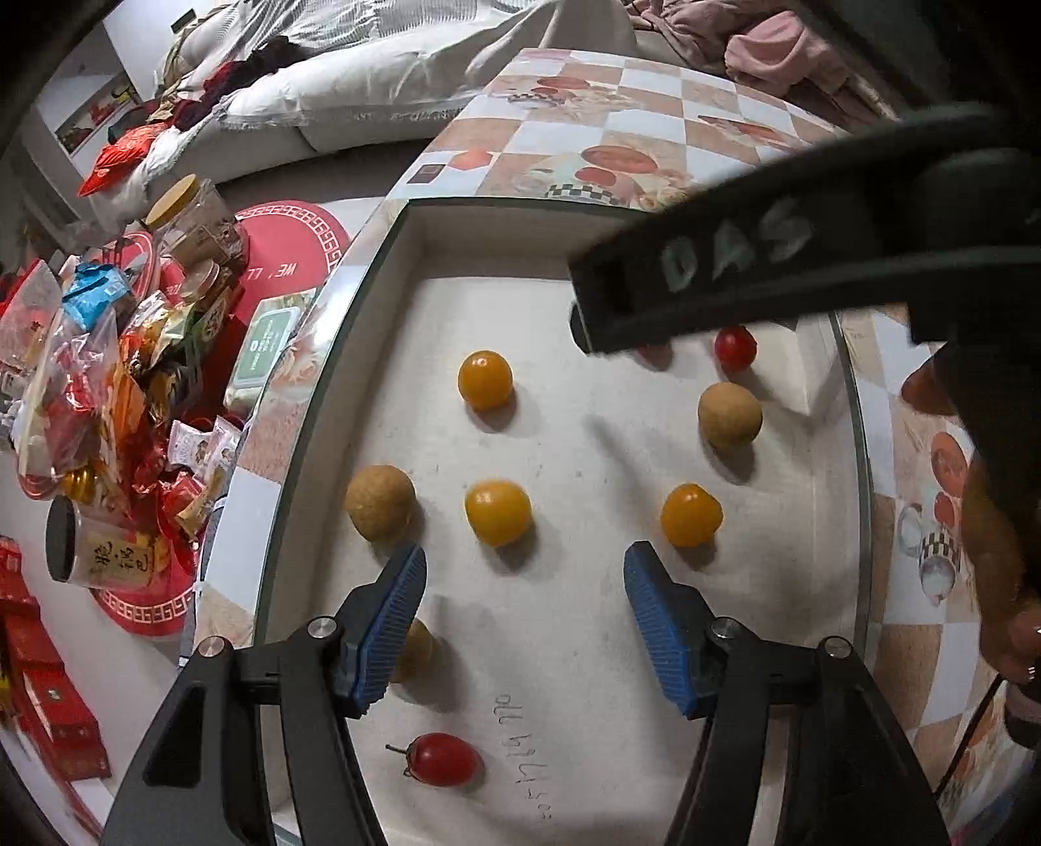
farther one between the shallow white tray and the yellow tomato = the shallow white tray
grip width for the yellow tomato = 0.9 in
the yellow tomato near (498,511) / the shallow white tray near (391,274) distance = 4.7 in
